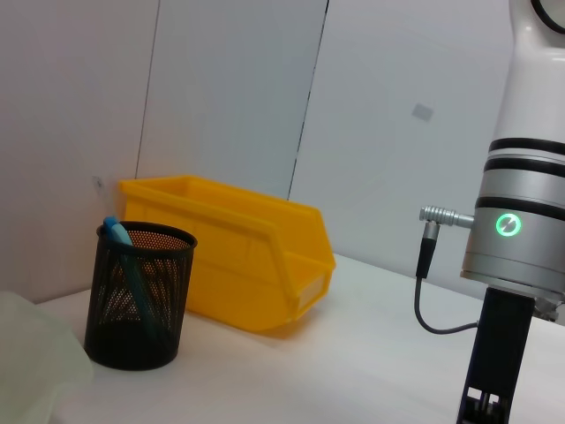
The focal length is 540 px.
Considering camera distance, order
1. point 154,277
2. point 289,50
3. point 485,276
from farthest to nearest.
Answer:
point 289,50 → point 154,277 → point 485,276

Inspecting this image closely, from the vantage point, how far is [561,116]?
0.901ft

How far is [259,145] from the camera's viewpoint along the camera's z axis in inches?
33.03

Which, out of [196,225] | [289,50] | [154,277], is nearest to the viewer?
[154,277]

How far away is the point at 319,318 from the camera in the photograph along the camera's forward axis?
62.9 centimetres

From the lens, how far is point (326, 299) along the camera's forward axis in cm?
69.9

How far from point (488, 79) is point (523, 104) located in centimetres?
58.4

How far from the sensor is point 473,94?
2.713 feet

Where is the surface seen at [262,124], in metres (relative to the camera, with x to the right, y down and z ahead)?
(-0.022, -0.139, 0.829)

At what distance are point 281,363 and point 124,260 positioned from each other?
7.11 inches

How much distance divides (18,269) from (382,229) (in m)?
0.584

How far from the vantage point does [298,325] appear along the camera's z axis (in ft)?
1.954

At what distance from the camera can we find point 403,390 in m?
0.496

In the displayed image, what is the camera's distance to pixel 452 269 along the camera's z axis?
0.867 metres

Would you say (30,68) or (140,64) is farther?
(140,64)

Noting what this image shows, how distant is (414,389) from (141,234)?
0.290 meters

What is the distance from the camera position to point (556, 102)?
0.276 m

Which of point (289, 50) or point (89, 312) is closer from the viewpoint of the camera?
point (89, 312)

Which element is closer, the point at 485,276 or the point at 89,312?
the point at 485,276

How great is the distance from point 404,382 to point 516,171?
296 millimetres

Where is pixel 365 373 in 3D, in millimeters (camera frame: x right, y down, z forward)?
(85, 152, 516)

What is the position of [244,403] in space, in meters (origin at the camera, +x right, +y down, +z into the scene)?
(-0.026, 0.149, 0.425)

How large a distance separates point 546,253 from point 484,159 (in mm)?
599
